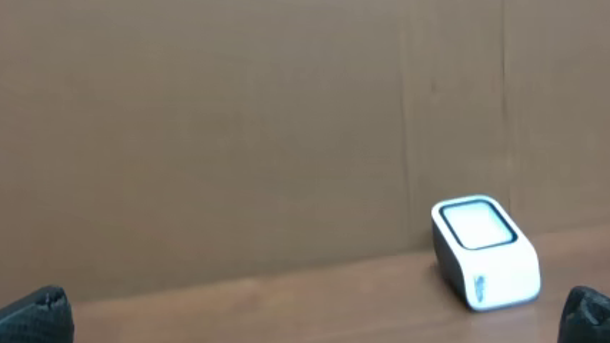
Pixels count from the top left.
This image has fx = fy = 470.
**Question:** Distance of pixel (526, 222) relative to pixel (255, 332), in mm? Just the number.
**Answer:** 428

**Question:** Distance of pixel (376, 213) relative to pixel (453, 292), in mm? Just the number.
**Answer:** 159

**Question:** Distance of pixel (86, 69) relative to pixel (37, 236), in mm? Just the number.
**Answer:** 266

**Question:** Please tell me the depth of pixel (86, 69) as seen from the camera. I need it in mm. Just the number.
**Answer:** 620

**Question:** Is pixel (453, 292) at a shallower depth than pixel (340, 227)? Write 1 for yes and 0 for no.
**Answer:** 1

**Question:** depth from camera for pixel (526, 222)
I need it in mm. Just the number.
**Answer:** 692

**Question:** What distance separates pixel (376, 213) from the camera, in mm? Just the number.
**Answer:** 682

**Question:** Range to pixel (255, 332), in mm? Just the number.
**Answer:** 553

